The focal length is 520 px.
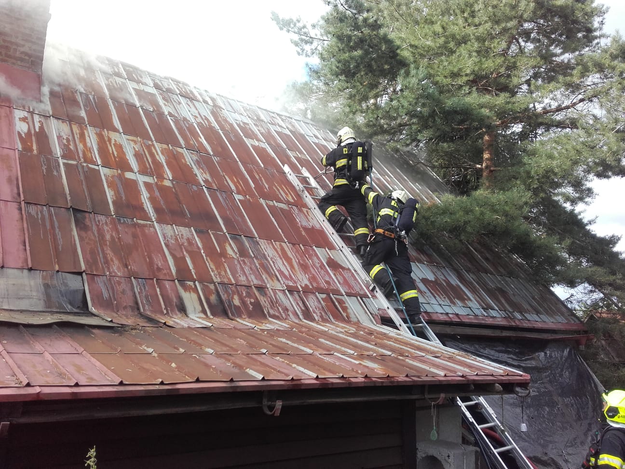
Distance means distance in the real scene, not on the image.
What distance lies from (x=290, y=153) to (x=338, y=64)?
2.16m

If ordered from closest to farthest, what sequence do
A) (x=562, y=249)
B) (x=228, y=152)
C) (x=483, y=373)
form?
(x=483, y=373)
(x=228, y=152)
(x=562, y=249)

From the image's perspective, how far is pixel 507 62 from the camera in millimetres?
11336

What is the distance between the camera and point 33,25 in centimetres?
603

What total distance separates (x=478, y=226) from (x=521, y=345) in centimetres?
208

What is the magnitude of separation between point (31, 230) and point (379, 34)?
7441mm

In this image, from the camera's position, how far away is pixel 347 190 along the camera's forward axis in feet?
24.3

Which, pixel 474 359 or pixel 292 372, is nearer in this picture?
pixel 292 372

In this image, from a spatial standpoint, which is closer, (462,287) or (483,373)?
(483,373)

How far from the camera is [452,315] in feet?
23.5

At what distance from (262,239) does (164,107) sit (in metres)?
3.13

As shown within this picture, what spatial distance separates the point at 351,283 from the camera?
241 inches

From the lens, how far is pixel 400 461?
4852mm

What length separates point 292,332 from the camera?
4531 mm

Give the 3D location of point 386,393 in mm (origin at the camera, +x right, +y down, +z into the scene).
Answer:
(568, 1231, 4012)

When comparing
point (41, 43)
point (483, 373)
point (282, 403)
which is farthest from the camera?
point (41, 43)

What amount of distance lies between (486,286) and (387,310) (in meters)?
3.52

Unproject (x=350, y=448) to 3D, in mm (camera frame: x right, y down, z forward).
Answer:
(330, 1840, 4469)

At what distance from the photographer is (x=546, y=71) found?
12477mm

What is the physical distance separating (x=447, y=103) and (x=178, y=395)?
8.06 metres

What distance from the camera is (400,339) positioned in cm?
509

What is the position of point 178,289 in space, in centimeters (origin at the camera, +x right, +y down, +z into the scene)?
(-118, 48, 455)

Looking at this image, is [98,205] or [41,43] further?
[41,43]
